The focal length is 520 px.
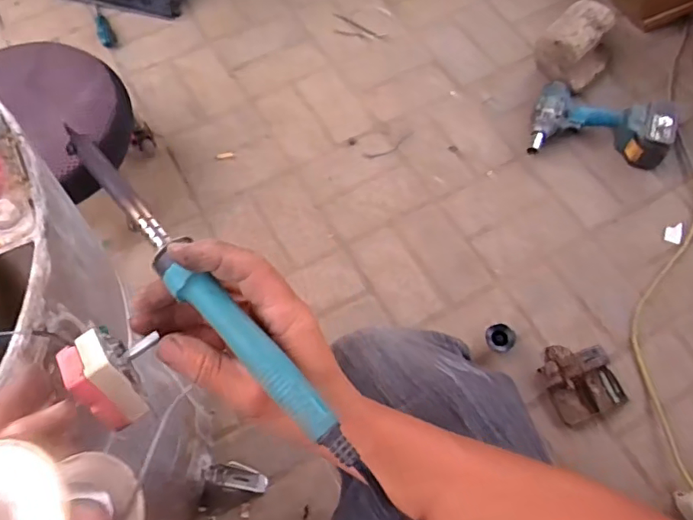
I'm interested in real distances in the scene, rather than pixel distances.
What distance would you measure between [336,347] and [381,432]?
0.27 m

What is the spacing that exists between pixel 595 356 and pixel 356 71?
719mm

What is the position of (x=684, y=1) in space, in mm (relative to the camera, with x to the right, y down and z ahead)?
(633, -480, 1053)

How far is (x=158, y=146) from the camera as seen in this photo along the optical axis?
3.361ft

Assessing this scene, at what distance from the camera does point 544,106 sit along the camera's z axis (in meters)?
0.99

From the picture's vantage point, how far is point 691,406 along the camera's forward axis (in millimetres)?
831

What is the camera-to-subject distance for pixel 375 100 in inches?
42.73

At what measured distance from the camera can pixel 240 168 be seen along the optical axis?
1010mm

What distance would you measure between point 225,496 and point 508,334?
0.51m

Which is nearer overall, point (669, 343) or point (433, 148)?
point (669, 343)

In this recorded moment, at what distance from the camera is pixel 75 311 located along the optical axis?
0.31 metres

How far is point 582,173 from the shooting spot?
1.00 m

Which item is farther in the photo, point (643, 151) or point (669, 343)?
point (643, 151)

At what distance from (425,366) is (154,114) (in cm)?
82.6

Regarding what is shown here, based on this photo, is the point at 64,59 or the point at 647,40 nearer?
the point at 64,59

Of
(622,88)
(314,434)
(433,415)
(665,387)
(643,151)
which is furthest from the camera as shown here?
(622,88)

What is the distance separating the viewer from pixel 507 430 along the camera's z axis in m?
0.48

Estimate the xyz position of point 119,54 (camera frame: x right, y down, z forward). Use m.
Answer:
(-0.490, -0.436, 1.130)

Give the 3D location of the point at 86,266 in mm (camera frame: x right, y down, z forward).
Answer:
(-173, 5, 338)

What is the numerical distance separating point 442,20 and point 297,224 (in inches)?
21.67

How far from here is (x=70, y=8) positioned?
48.50 inches

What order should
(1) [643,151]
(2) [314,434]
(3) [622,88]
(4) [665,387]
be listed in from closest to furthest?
(2) [314,434]
(4) [665,387]
(1) [643,151]
(3) [622,88]

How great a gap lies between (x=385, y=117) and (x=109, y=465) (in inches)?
37.38
